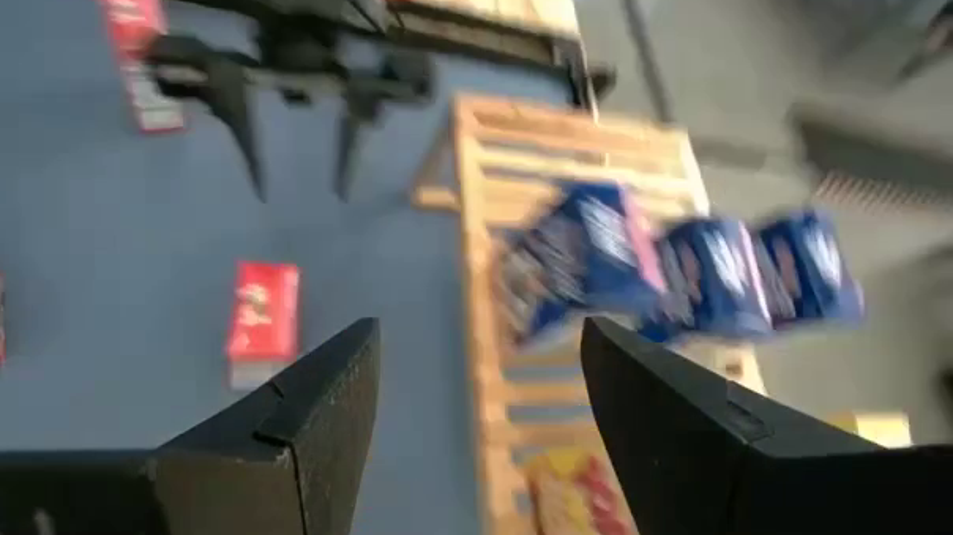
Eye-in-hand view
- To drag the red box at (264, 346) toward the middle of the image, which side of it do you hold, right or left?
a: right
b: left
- a
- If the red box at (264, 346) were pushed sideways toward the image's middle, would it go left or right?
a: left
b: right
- b
